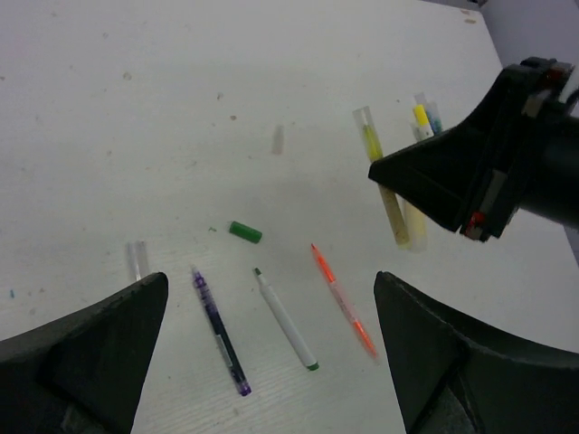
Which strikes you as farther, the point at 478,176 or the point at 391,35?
the point at 391,35

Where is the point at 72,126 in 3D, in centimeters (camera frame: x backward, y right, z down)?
(-30.7, -19.6, -8.2)

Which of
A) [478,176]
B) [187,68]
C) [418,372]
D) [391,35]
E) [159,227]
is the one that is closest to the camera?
[418,372]

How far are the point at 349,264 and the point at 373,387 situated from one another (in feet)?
0.424

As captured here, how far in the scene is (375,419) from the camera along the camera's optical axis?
0.356m

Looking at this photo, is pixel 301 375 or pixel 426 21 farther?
pixel 426 21

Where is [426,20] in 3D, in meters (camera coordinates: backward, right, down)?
(-0.572, 0.216, -0.327)

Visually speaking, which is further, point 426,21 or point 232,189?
point 426,21

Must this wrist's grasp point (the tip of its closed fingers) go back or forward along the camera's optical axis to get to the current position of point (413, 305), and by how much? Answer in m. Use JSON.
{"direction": "back", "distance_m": 0.043}

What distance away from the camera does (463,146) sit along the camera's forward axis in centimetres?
20.7

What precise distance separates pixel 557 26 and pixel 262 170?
60.6 centimetres

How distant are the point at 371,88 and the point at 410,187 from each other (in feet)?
0.919

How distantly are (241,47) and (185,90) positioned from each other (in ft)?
0.309

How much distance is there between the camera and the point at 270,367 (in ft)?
1.069

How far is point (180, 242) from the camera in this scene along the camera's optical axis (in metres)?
0.321

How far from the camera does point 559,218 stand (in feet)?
0.608

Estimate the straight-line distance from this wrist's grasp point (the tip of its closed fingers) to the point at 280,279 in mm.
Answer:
207

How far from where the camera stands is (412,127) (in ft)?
1.611

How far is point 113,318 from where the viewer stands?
0.099m

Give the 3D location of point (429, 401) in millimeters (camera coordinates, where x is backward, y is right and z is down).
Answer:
(-93, 36, 49)

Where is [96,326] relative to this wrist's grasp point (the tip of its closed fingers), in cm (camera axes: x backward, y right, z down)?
(5.8, -4.3, 0.3)

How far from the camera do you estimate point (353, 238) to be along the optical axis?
40.1 centimetres

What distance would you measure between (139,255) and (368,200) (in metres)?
0.259

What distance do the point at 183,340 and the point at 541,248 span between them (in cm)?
54.3

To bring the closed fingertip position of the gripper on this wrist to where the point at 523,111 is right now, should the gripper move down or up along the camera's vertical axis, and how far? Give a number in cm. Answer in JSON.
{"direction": "up", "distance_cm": 7.6}

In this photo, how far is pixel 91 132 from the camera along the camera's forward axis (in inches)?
12.30

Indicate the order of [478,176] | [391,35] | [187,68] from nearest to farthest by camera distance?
[478,176]
[187,68]
[391,35]
